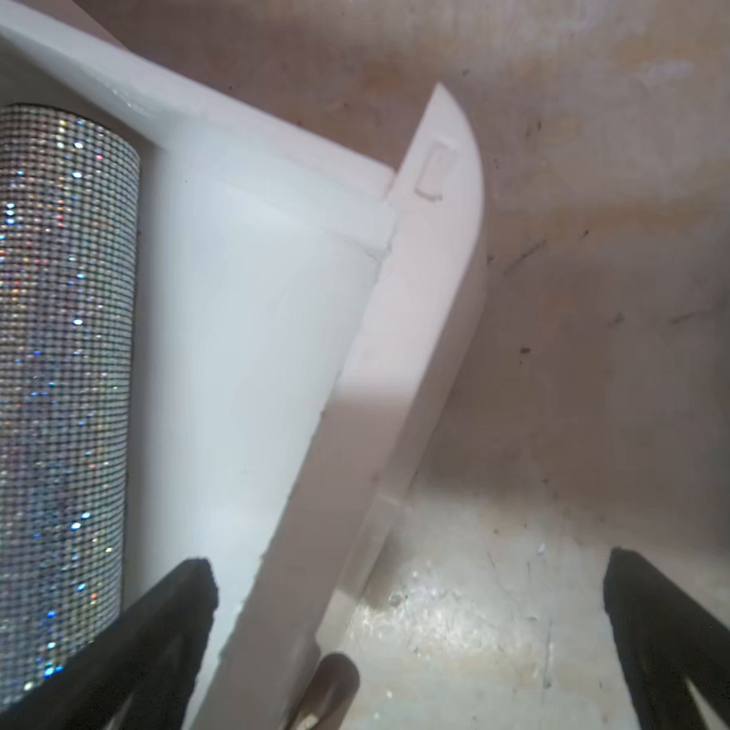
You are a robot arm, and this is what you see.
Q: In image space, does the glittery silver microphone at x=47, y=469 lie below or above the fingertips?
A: above
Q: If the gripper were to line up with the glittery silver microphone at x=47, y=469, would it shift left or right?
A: left
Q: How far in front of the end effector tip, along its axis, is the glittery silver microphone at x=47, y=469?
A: about 3.8 cm
